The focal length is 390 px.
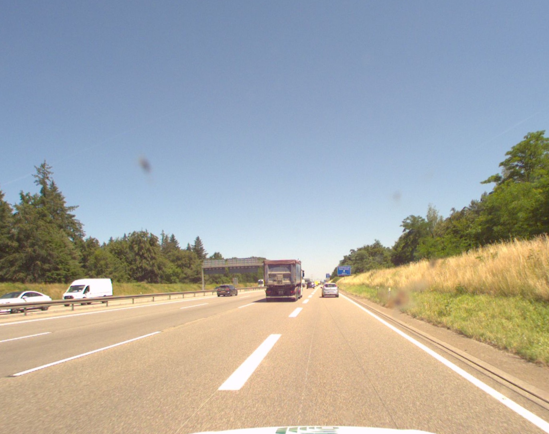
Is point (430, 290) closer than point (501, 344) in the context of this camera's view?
No

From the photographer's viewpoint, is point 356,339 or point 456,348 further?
point 356,339

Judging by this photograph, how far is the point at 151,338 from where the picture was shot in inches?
430

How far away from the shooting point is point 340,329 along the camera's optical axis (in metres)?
12.0

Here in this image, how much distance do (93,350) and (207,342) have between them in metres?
2.61

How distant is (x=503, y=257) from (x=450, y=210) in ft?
204

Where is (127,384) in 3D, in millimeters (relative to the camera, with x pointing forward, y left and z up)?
(5790, 2221, -2529)

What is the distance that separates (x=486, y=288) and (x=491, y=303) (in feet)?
6.72

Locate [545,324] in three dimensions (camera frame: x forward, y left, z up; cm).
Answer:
(809, -614, -238)

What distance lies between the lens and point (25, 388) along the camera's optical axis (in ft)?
18.8

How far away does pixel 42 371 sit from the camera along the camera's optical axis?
697 centimetres

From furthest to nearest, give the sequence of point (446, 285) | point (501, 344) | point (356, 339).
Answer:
point (446, 285), point (356, 339), point (501, 344)

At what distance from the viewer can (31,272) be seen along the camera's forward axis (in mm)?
71661

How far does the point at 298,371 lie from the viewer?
6335 mm

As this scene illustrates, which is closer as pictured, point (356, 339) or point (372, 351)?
point (372, 351)

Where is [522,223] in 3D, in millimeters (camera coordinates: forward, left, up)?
(31005, -20590, -484)

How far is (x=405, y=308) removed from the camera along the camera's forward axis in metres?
17.5

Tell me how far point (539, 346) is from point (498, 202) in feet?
107

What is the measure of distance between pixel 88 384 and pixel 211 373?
6.11ft

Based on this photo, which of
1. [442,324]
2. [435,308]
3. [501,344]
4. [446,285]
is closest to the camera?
[501,344]

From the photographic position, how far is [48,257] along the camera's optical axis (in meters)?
75.9

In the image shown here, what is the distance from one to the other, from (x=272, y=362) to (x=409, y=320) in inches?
336

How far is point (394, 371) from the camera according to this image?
6.04m
